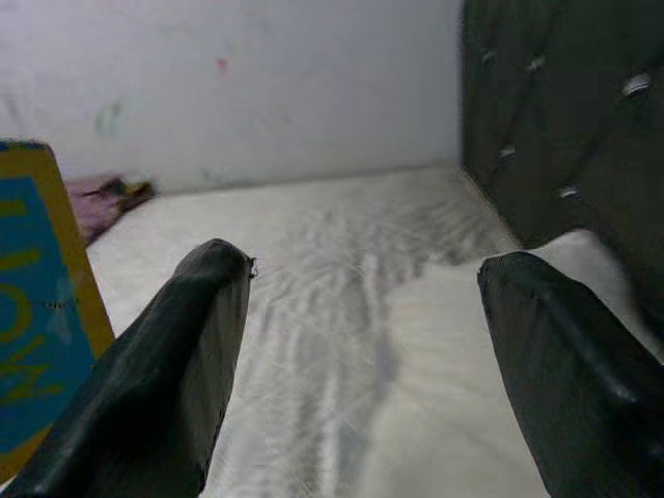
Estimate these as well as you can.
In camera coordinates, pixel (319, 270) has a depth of 34.6 inches.
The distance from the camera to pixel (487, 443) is 12.7 inches.
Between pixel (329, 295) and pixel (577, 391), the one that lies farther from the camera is pixel (329, 295).
